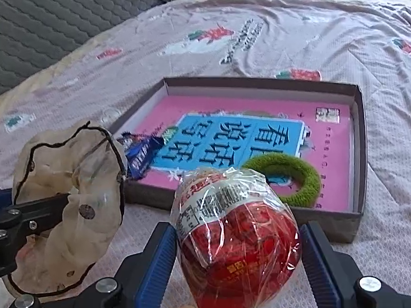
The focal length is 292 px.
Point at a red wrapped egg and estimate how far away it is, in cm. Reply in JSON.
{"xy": [238, 239], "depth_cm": 10.6}
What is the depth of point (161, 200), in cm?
26.5
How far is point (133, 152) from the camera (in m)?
0.306
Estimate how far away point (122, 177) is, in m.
0.153
